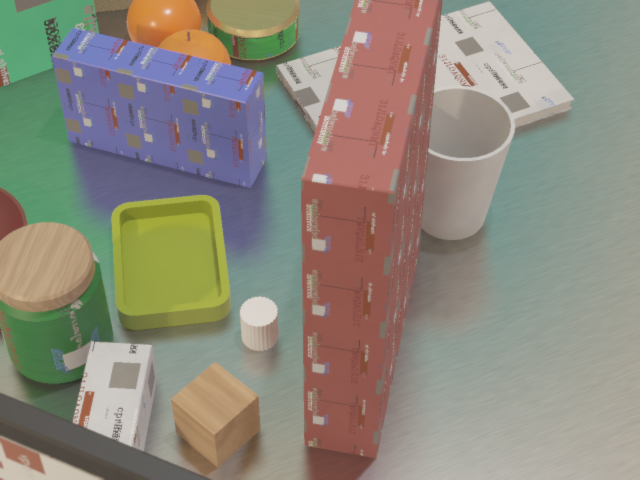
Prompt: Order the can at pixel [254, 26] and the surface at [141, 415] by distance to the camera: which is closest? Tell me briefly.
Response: The surface at [141, 415] is nearer.

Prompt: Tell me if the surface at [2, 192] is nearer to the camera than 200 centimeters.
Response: Yes.

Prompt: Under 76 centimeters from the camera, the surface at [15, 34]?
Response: No.

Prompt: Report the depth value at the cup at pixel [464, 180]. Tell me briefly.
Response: That's 94.8 centimeters.

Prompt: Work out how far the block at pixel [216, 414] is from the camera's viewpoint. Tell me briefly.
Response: It's 85.5 centimeters away.

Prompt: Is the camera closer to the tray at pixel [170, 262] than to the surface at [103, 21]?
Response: Yes.

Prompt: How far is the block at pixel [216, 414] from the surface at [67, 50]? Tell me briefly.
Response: Roughly 34.1 centimeters.

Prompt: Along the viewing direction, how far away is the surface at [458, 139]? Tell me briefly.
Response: Around 101.2 centimeters.

